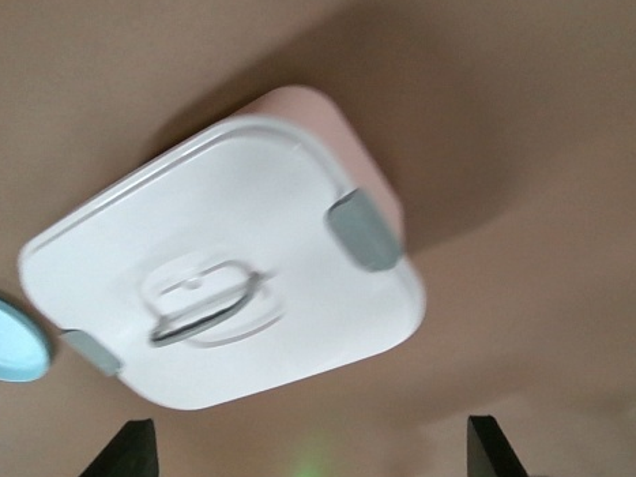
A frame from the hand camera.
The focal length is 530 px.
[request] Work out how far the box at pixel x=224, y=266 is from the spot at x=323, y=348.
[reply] 0.116 m
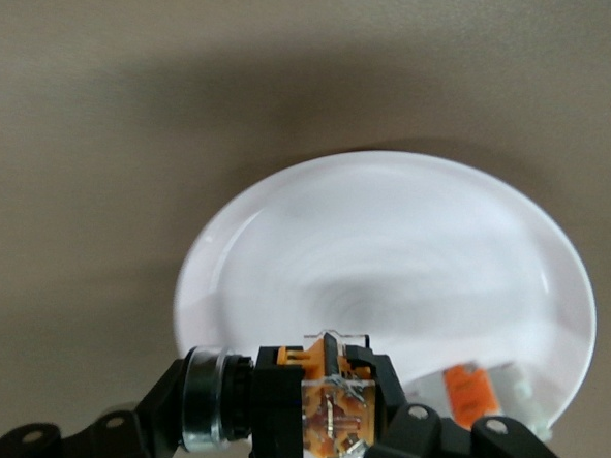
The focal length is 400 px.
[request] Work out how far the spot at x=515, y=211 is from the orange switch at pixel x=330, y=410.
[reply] 0.105 m
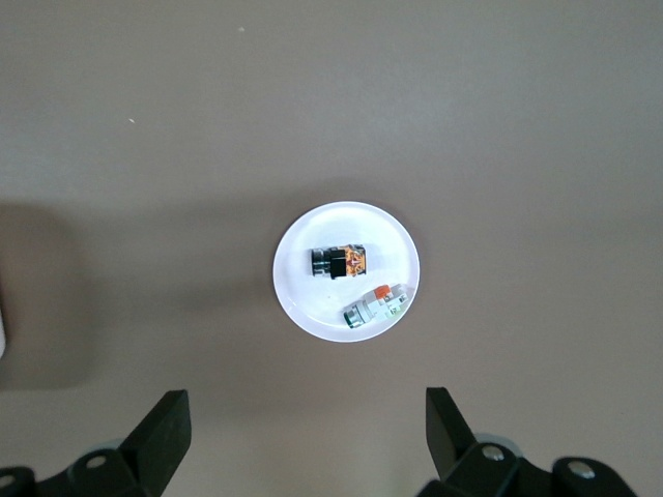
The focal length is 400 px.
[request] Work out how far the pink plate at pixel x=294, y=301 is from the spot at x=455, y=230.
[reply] 0.227 m
